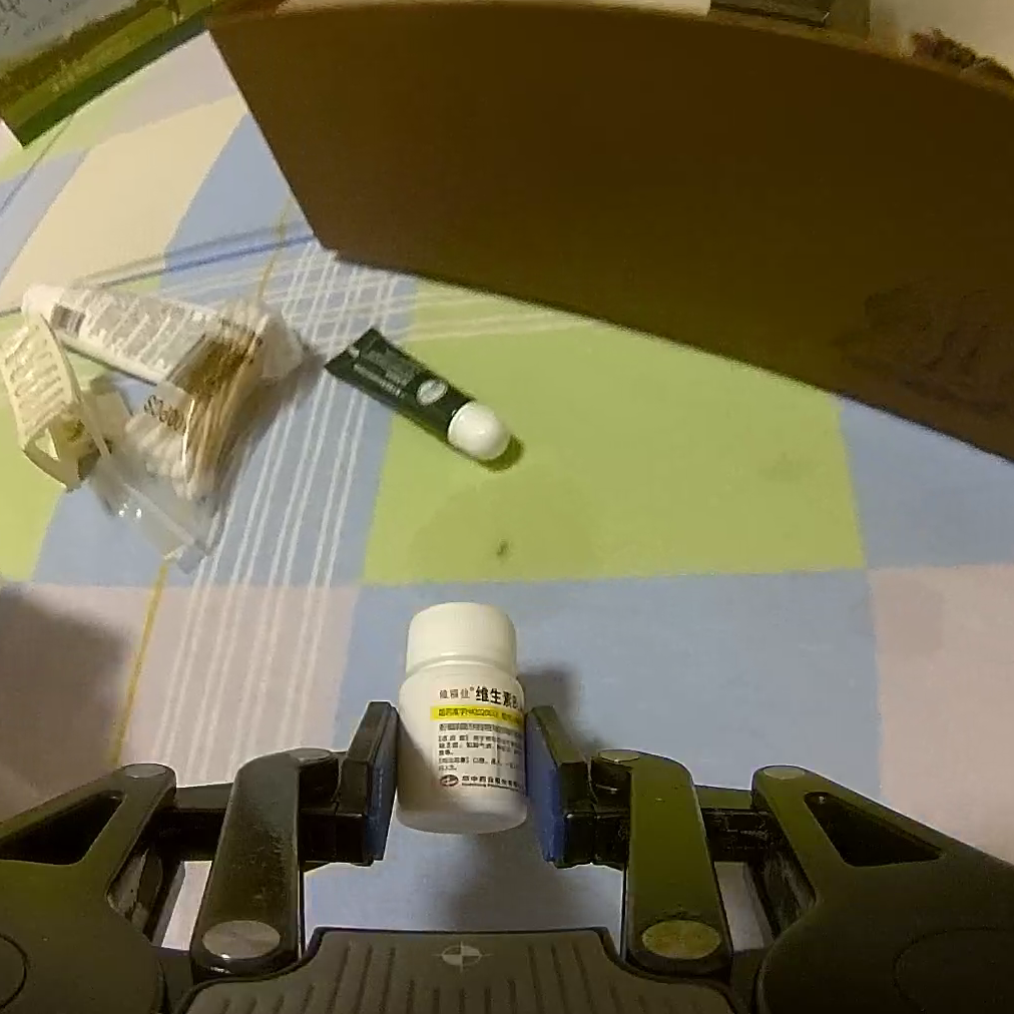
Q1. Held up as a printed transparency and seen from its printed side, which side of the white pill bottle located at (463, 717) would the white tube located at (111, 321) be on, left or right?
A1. Left

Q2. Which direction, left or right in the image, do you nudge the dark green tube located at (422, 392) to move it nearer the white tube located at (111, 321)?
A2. Left

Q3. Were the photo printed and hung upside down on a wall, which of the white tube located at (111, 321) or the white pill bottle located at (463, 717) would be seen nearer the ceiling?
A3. The white pill bottle

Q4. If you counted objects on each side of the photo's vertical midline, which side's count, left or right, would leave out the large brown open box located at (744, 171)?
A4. Left

